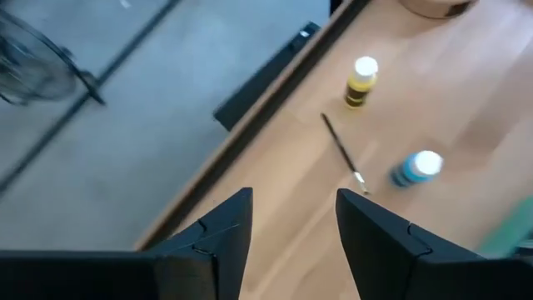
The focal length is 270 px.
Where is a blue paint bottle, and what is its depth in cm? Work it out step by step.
Location: (420, 167)
Edges: (412, 154), (421, 182)
Apparent size = sqrt((421 - 412)^2 + (182 - 154)^2) = 29 px
Real size ≈ 3.4 cm
Depth = focal length * real size / apparent size = 270 * 3.4 / 29 = 31.7 cm
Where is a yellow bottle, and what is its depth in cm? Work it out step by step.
Location: (363, 77)
Edges: (349, 78), (372, 87)
Apparent size = sqrt((372 - 349)^2 + (87 - 78)^2) = 25 px
Real size ≈ 3.3 cm
Depth = focal length * real size / apparent size = 270 * 3.3 / 25 = 35.6 cm
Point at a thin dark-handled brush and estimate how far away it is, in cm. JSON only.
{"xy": [348, 161], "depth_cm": 40.1}
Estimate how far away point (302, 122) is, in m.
0.429
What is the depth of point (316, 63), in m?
0.451
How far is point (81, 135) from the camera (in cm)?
147.7
